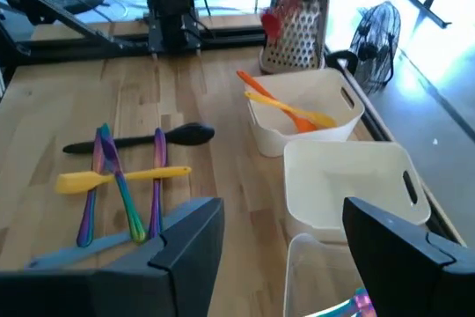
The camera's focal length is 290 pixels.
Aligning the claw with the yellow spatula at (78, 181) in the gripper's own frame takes 30cm left and 13cm down.
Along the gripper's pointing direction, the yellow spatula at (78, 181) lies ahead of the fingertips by 30cm.
